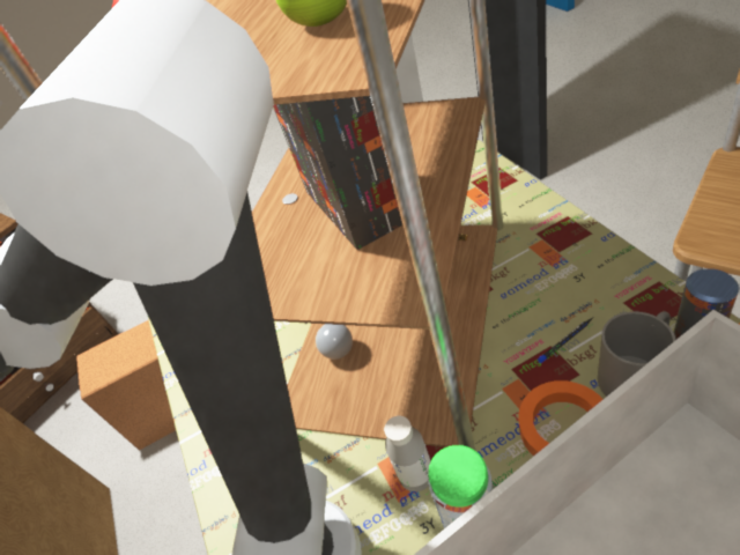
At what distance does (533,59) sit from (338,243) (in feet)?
4.884

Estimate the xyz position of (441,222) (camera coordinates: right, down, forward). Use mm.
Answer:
(81, -63, 632)

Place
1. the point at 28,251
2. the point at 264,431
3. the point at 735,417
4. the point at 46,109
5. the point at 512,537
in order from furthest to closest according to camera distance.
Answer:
1. the point at 735,417
2. the point at 512,537
3. the point at 264,431
4. the point at 28,251
5. the point at 46,109

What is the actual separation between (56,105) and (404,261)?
17.50 inches

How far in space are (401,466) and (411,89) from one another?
4.626 feet

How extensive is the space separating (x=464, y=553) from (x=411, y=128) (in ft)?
1.773

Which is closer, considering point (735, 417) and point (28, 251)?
point (28, 251)

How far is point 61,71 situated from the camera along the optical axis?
200mm

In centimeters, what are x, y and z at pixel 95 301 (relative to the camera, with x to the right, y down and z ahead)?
(-114.2, 9.9, 229.7)

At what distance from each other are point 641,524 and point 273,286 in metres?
0.480

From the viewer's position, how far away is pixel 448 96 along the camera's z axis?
277.2 centimetres

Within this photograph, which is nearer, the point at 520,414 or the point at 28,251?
the point at 28,251

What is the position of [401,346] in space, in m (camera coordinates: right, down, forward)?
(0.048, 0.104, 0.839)

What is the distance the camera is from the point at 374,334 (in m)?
0.867

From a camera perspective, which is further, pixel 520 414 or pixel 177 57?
pixel 520 414

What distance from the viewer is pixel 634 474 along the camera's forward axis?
2.089 ft

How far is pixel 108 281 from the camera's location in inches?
14.66

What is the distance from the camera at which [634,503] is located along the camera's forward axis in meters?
0.616

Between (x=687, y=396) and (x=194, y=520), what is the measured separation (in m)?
1.327

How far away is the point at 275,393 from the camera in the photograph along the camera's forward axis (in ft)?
1.222

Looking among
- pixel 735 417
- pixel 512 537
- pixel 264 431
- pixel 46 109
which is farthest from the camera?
pixel 735 417

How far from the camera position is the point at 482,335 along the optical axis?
0.818 meters

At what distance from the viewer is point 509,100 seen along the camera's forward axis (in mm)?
2085
